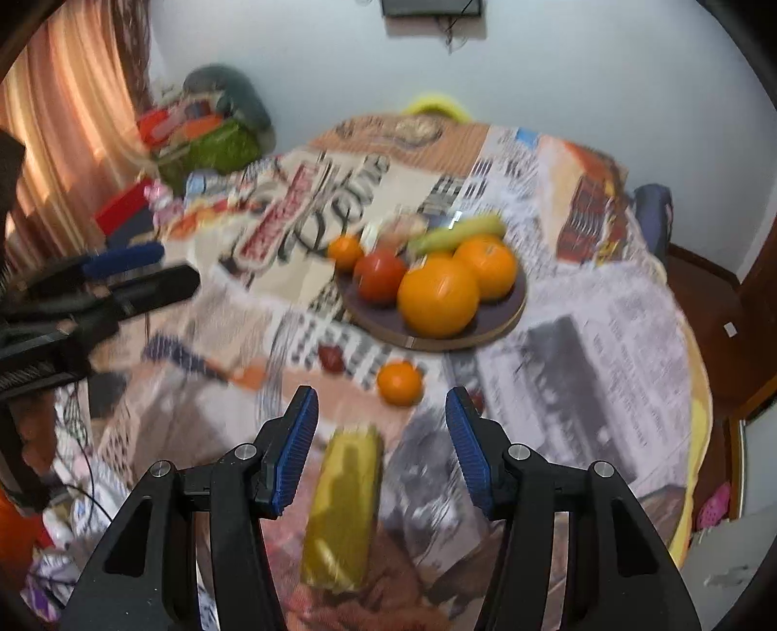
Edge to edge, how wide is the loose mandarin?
Around 3.4 cm.

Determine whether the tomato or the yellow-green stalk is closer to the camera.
The yellow-green stalk.

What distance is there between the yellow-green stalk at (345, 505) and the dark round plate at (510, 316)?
Around 20.0 cm.

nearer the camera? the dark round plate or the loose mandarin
The loose mandarin.

